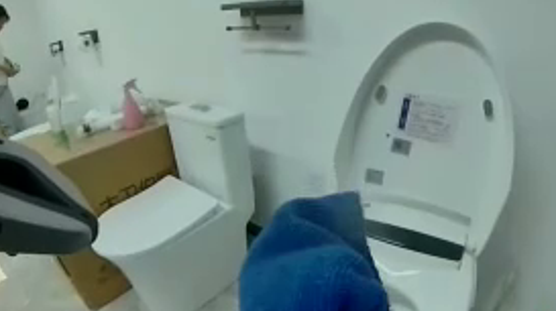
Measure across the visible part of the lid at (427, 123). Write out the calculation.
Physical size ≈ 41.8 cm
Endpoints: (354, 93), (512, 159)
Apparent size = √((512 - 354)² + (159 - 93)²) = 171 px
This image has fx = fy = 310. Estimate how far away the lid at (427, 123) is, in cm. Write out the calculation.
Distance from the camera = focal length · physical size / apparent size = 310 · 41.8 / 171 = 75.8 cm
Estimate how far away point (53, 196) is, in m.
0.17
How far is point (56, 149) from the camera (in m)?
1.01
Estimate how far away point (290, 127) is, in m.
1.16
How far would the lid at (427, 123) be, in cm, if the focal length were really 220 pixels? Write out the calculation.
Distance from the camera = focal length · physical size / apparent size = 220 · 41.8 / 171 = 53.8 cm
